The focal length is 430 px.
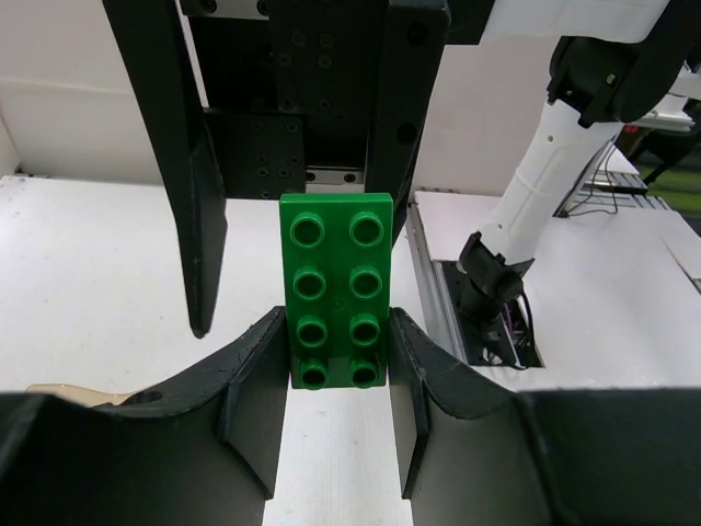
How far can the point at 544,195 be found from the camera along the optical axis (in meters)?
0.468

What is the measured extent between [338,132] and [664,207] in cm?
105.9

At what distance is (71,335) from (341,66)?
0.546m

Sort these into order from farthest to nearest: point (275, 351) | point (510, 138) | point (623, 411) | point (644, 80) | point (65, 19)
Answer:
point (510, 138) > point (65, 19) > point (644, 80) > point (275, 351) > point (623, 411)

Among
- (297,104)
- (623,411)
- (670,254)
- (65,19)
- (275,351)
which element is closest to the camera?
(623,411)

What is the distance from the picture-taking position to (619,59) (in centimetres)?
35.9

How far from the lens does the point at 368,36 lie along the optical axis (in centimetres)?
15.4

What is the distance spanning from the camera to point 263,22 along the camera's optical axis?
0.160 metres

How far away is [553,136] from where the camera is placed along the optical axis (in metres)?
0.427

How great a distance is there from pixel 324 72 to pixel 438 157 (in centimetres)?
68.5

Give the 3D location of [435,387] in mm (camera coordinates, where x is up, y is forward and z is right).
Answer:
(-22, 79, 15)

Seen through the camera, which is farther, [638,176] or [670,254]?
[638,176]

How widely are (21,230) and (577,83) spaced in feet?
2.523

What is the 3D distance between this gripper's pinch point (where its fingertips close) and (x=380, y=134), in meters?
0.067

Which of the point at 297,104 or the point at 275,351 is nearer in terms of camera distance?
the point at 275,351

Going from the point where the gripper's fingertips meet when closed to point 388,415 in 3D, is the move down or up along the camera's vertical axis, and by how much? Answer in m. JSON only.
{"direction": "down", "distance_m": 0.166}

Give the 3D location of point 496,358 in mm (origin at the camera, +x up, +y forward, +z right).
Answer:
(-128, 609, 204)

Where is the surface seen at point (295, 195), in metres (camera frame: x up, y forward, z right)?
(0.021, 0.121, -0.017)

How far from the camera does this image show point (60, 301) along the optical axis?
0.575 m

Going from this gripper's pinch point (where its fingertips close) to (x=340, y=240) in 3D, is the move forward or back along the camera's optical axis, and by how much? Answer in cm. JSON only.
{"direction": "back", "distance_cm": 3.0}

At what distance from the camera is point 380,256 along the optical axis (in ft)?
0.402

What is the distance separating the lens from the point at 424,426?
2.72 inches

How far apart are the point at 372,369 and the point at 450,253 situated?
0.634 metres

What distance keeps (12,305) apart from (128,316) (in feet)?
0.487

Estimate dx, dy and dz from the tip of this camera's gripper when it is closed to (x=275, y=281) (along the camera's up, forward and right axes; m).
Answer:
(-0.002, 0.506, -0.113)

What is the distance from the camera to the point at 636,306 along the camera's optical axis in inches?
28.76

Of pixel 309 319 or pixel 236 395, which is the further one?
pixel 309 319
